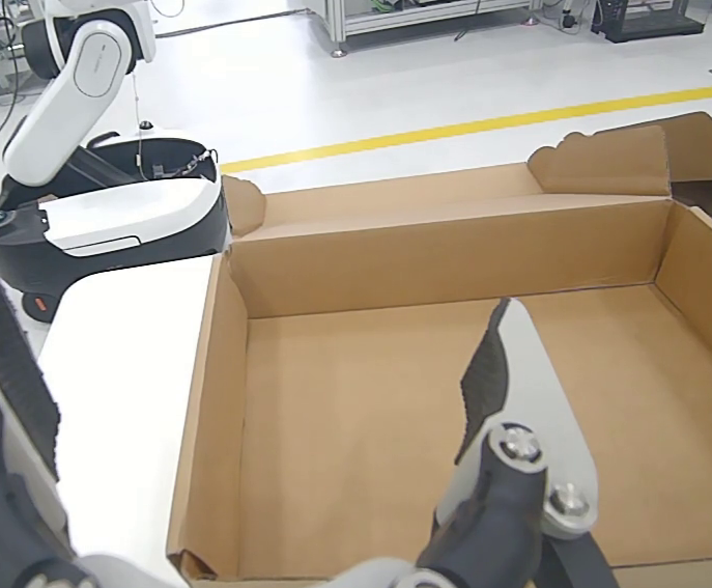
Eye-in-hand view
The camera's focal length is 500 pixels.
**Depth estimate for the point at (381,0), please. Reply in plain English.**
Roughly 9.4 ft from the viewpoint.

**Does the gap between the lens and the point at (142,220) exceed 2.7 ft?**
Yep.

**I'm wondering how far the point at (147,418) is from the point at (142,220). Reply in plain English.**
They're about 3.3 ft apart.

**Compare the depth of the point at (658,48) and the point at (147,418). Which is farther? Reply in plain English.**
The farther one is the point at (658,48).

